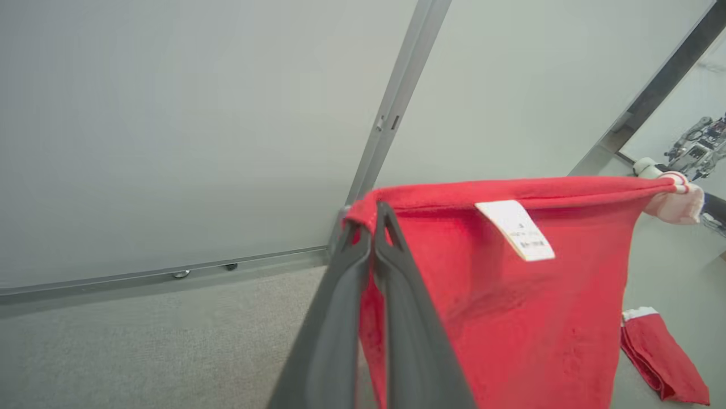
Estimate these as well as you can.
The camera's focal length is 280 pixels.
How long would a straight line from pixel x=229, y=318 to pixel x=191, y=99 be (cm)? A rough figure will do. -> 33 centimetres.
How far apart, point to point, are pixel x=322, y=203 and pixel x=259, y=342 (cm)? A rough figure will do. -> 41 centimetres.
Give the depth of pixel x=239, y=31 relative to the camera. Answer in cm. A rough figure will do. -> 38 centimetres.
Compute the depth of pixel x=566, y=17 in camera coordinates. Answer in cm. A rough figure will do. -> 59 centimetres.
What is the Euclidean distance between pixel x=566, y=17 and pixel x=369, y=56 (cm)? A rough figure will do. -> 48 centimetres.
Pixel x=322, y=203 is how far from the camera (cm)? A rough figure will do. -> 68 centimetres.
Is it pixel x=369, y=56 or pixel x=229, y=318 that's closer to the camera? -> Pixel x=229, y=318.
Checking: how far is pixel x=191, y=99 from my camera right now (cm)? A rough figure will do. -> 42 centimetres.
